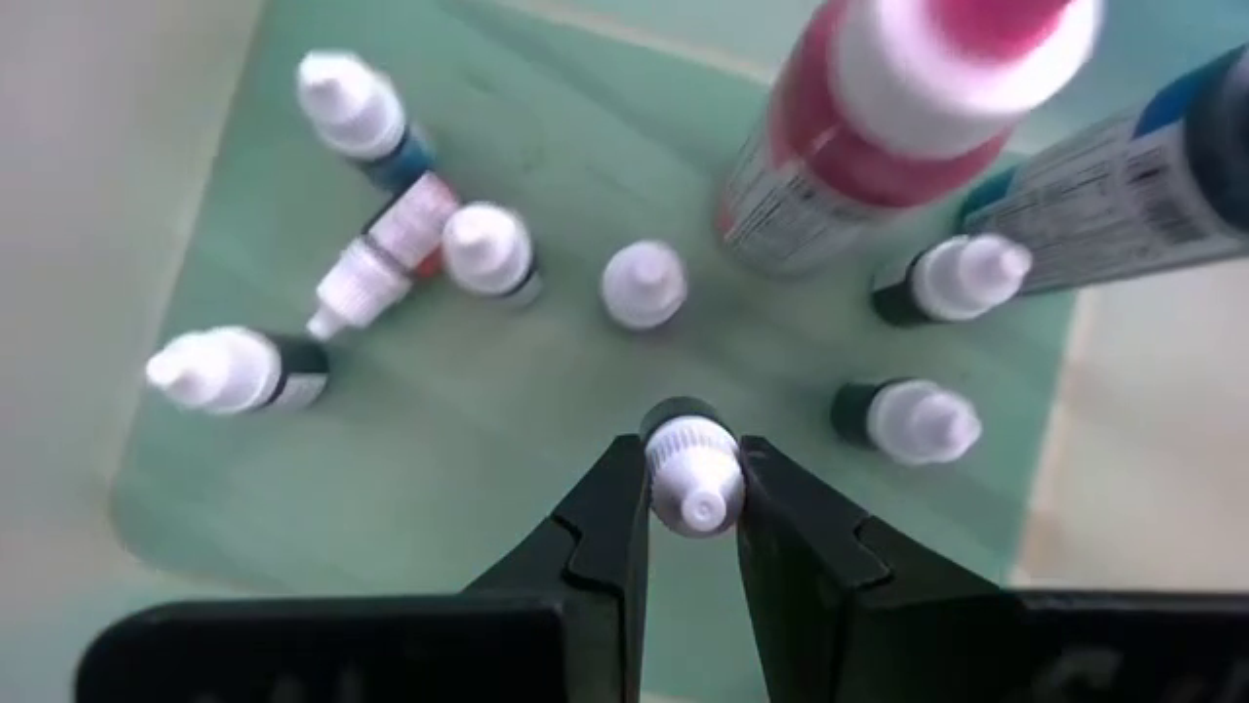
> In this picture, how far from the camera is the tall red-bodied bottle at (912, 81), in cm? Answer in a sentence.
From the lens, the tall red-bodied bottle at (912, 81) is about 8 cm away.
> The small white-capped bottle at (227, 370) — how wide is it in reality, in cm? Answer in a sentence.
To grasp the small white-capped bottle at (227, 370), the gripper must open about 2 cm.
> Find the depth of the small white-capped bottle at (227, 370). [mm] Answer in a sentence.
The small white-capped bottle at (227, 370) lies at roughly 128 mm from the camera.
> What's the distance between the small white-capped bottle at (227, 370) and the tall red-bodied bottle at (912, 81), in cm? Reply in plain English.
Straight-line distance, the small white-capped bottle at (227, 370) to the tall red-bodied bottle at (912, 81): 13 cm.
